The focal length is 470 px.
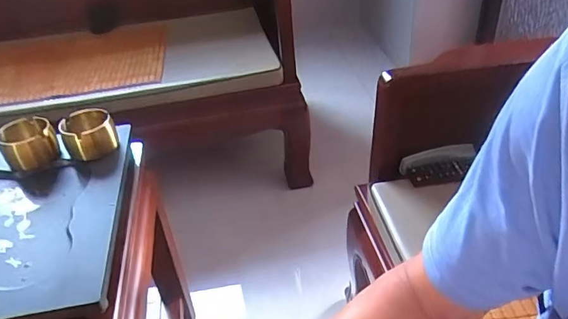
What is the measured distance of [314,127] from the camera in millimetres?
1890

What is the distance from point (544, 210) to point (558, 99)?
2.63 inches

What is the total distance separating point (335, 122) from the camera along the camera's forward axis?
1978 mm

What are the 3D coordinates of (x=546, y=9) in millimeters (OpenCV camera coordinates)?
(932, -533, 1656)

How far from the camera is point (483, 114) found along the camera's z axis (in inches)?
33.30

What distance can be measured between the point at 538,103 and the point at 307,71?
1.620 metres

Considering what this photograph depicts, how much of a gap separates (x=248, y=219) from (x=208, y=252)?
0.562 ft

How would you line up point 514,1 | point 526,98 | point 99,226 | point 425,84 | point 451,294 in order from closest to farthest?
point 526,98
point 451,294
point 99,226
point 425,84
point 514,1

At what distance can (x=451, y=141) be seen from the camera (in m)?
0.870

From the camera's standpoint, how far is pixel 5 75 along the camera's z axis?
1.411 m

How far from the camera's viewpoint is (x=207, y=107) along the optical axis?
1299 millimetres

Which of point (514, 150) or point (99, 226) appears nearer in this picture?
point (514, 150)

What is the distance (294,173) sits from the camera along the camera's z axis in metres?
1.490

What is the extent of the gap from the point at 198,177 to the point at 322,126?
695mm

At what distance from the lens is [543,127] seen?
0.260 metres

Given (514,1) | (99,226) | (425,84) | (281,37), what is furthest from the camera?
(514,1)

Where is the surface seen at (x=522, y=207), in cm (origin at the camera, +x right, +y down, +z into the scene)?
(14.8, 3.0, 28.9)

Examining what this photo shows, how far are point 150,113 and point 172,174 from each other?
0.191m

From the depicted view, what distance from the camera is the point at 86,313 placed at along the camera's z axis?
1.704 ft

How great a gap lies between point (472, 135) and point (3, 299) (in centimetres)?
77.3

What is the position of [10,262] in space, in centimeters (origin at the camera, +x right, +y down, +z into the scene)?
(-33.2, 12.5, 57.5)

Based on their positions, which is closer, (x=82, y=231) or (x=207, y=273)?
(x=82, y=231)
